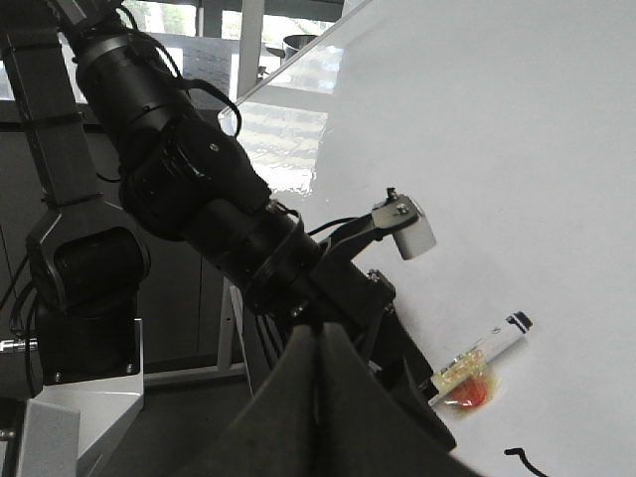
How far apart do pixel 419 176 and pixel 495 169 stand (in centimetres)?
8.2

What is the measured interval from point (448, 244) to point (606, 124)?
0.552ft

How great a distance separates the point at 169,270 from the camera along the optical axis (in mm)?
1212

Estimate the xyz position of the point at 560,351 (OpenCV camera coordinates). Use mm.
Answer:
(166, 85, 340)

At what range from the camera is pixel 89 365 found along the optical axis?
1.643 feet

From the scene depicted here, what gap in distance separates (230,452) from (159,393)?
1.49 m

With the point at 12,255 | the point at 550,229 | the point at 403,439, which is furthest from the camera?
the point at 12,255

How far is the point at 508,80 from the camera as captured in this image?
528 millimetres

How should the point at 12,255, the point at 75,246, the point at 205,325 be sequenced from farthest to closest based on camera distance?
the point at 205,325, the point at 12,255, the point at 75,246

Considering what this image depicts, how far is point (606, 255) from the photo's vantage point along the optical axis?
0.36 m

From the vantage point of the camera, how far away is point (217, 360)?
1.42m

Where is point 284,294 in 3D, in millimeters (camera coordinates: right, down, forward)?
(-23, 41, 297)

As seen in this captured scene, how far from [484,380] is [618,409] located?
0.08 m

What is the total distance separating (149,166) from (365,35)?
0.60 meters

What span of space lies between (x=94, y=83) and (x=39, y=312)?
263 millimetres

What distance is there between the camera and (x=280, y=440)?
0.227 feet

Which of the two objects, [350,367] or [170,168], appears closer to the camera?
[350,367]

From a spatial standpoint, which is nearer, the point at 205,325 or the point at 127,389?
the point at 127,389

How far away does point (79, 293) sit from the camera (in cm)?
44.7

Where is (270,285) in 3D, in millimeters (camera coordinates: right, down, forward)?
(-31, 35, 295)

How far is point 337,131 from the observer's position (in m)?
0.68

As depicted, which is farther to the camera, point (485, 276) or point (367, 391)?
point (485, 276)

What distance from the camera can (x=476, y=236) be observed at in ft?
1.44
